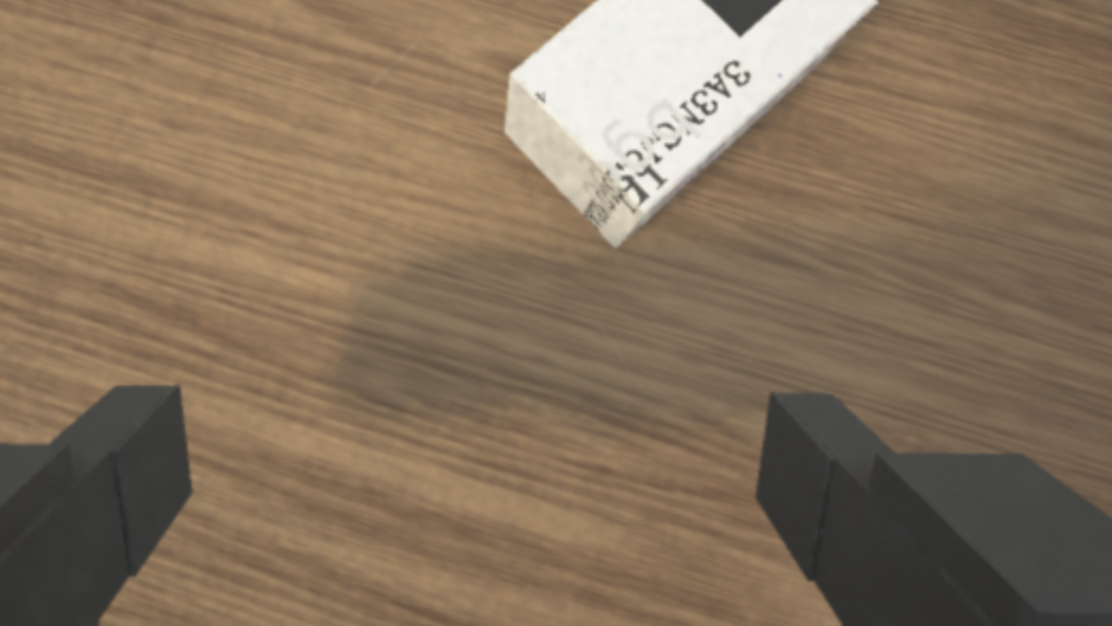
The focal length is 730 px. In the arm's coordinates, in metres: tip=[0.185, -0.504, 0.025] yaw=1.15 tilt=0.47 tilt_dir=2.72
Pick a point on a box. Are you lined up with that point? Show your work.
Box: pixel (680, 60)
Where the gripper would land: (476, 435)
Offset right in the image ~ 0.042 m
Offset up in the image ~ 0.078 m
Image right, in the arm's axes = (cos(yaw), sin(yaw)) = (cos(1.15), sin(1.15)) = (0.408, 0.913)
Image up, in the arm's axes = (-sin(yaw), cos(yaw)) = (-0.913, 0.408)
Move = offset right * image right + offset up * image up = 0.042 * (0.408, 0.913) + 0.078 * (-0.913, 0.408) = (-0.054, 0.070) m
Target = tip + move = (0.185, -0.504) + (-0.054, 0.070) = (0.131, -0.434) m
Distance to move = sqrt((-0.054)**2 + 0.070**2) = 0.088 m
Lined up (within 0.02 m)? 0.088 >= 0.02, so no
